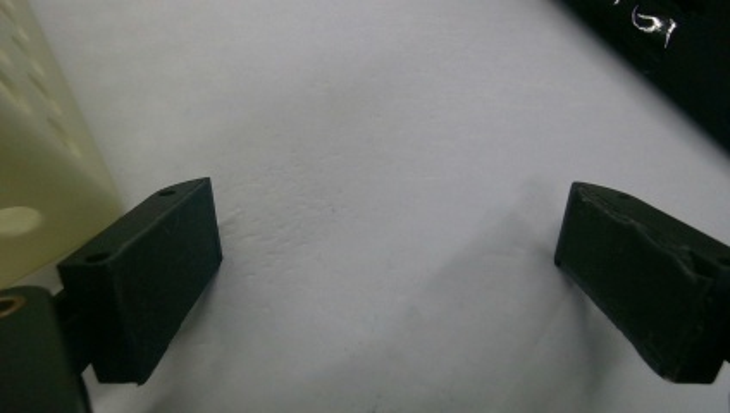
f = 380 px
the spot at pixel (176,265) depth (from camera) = 7.4 centimetres
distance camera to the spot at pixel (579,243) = 8.2 centimetres
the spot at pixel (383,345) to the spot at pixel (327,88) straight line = 8.1 centimetres
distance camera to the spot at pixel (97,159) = 10.3 centimetres
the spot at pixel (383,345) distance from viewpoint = 9.0 centimetres
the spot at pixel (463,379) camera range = 8.7 centimetres
